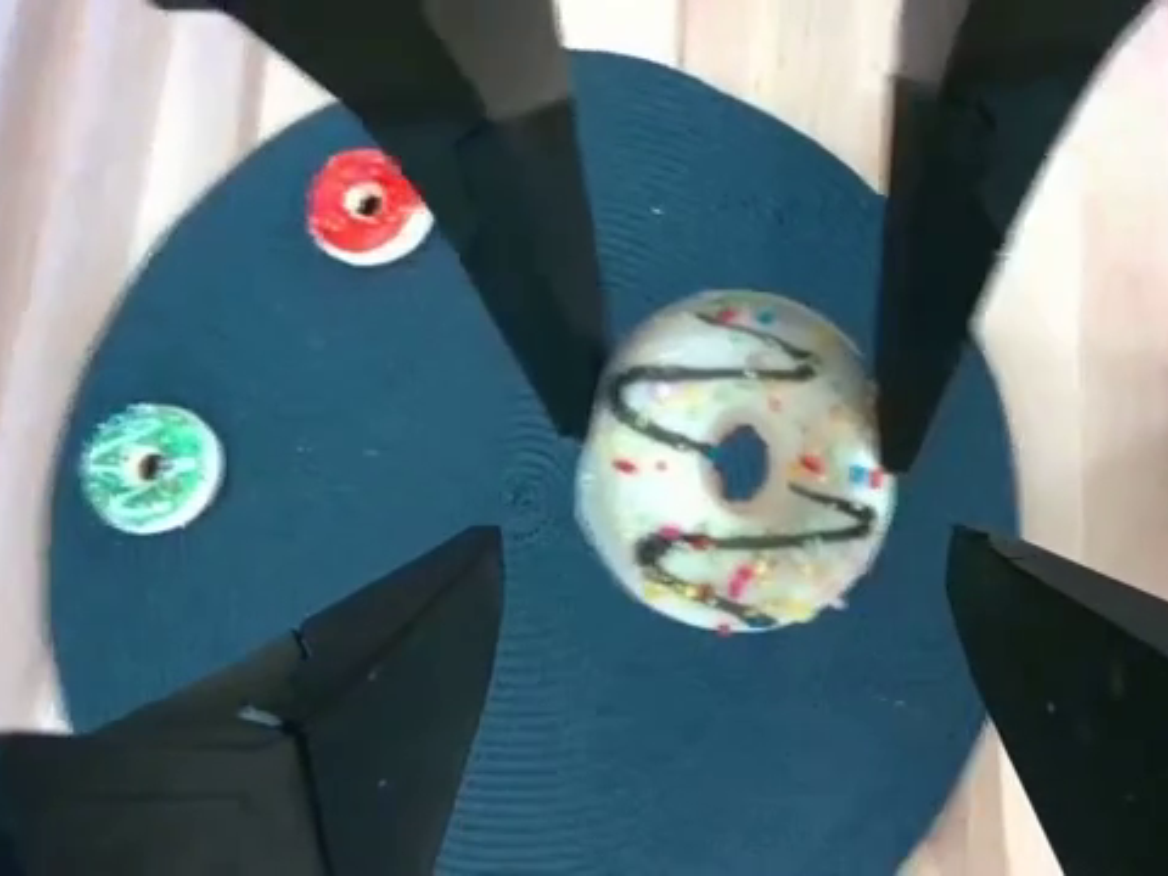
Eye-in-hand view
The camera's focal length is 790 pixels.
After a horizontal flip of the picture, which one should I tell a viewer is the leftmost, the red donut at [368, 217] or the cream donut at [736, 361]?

the cream donut

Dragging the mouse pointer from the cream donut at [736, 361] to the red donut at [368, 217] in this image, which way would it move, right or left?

left

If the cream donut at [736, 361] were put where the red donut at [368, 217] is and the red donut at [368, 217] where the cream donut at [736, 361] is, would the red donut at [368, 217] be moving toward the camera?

yes

